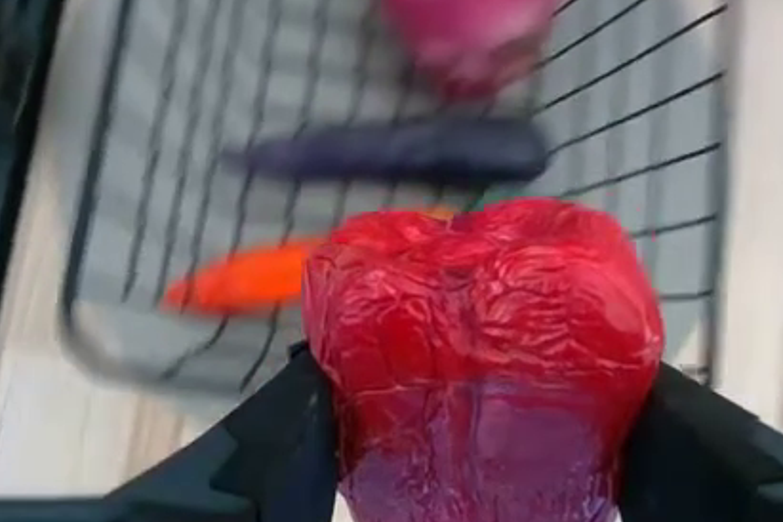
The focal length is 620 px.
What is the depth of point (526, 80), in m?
0.35
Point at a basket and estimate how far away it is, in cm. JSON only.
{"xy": [254, 54], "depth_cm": 33.4}
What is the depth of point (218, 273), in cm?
28.7
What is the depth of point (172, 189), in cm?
31.8
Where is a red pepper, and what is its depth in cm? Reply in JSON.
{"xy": [482, 324], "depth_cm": 8.2}
